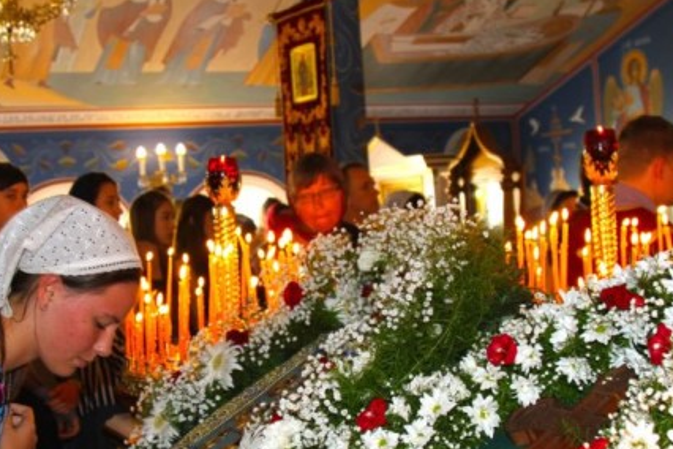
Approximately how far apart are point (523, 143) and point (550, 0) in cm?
366

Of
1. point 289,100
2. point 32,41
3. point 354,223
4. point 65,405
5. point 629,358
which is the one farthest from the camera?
point 32,41

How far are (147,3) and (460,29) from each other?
4.28 metres

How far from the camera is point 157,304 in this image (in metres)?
4.80

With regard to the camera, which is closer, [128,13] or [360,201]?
[360,201]

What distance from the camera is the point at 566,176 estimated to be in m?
17.3

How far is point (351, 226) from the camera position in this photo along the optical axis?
5.23 metres

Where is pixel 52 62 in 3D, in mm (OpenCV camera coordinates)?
(-3176, -1813, 13381)

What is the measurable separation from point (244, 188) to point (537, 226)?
39.4 feet

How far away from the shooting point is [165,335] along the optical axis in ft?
14.7

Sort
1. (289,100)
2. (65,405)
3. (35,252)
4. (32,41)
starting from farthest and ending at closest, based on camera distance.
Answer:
(32,41), (289,100), (65,405), (35,252)

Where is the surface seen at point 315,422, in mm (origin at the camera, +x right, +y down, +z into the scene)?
(-50, 465, 2788)

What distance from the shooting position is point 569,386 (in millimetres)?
2581

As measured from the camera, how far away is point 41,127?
14340 millimetres

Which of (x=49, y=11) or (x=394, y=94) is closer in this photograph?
(x=49, y=11)

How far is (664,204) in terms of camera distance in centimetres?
453

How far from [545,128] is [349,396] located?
15.4 meters

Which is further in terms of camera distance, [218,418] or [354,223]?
[354,223]

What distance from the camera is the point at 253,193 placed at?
1599 cm

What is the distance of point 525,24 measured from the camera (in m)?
15.4

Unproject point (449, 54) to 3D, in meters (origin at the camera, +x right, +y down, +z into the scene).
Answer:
(1.48, -2.22, 15.77)

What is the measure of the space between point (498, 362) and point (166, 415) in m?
1.23

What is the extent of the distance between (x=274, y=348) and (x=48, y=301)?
4.92ft
